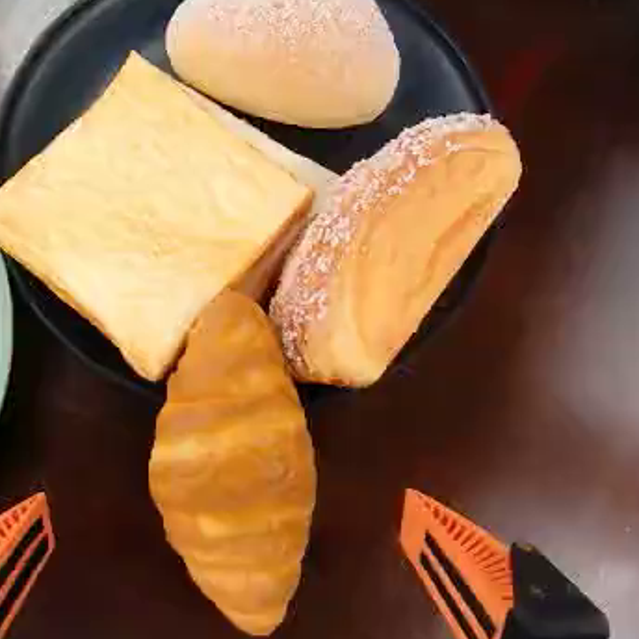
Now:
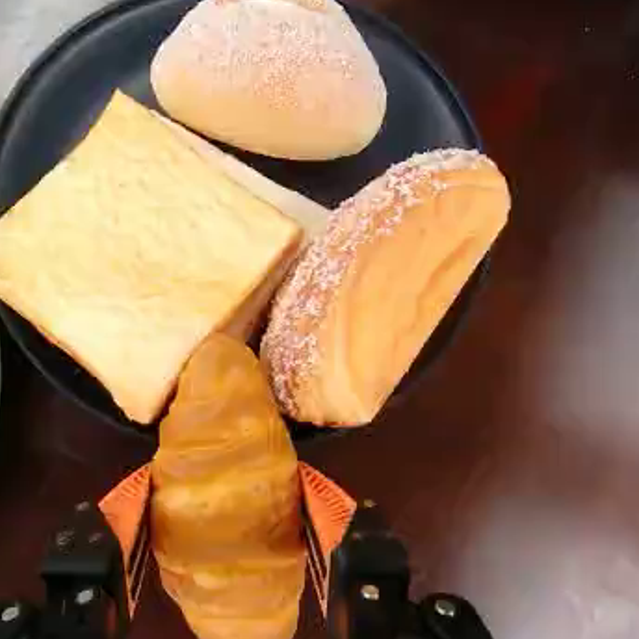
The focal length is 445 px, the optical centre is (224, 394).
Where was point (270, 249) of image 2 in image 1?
[281, 211]
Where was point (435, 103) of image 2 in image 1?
[447, 73]
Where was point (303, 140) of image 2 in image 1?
[316, 106]
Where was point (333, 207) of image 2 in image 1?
[344, 171]
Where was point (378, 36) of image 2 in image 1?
[390, 6]
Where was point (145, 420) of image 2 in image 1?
[154, 376]
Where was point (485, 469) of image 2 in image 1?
[489, 435]
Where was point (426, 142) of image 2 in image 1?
[437, 108]
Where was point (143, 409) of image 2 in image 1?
[152, 365]
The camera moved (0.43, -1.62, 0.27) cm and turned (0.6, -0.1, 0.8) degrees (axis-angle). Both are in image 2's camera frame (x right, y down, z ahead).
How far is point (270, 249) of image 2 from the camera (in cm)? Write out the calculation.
In image 1: (281, 211)
Lens distortion: small
Corrected for the turn = (281, 211) rotated by (-0.6, 0.1, -0.8) degrees = (279, 216)
Disparity in y = 216 - 249 = -33 px
Pixels from centre = 216 - 394 = -178 px
Depth = (focal length × move down - pixels from centre × move ahead) / disparity = (445 × (-1.62) - (-178) × 0.27) / (-33) = (-720.9 - (-48.06)) / (-33) = -672.84 / (-33) = 20.4 cm
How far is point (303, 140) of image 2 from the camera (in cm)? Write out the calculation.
In image 1: (316, 106)
Lens distortion: small
Corrected for the turn = (316, 106) rotated by (-0.6, 0.1, -0.8) degrees = (312, 111)
Disparity in y = 111 - 140 = -29 px
Pixels from centre = 111 - 394 = -283 px
Depth = (focal length × move down - pixels from centre × move ahead) / disparity = (445 × (-1.62) - (-283) × 0.27) / (-29) = (-720.9 - (-76.41)) / (-29) = -644.49 / (-29) = 22.2 cm
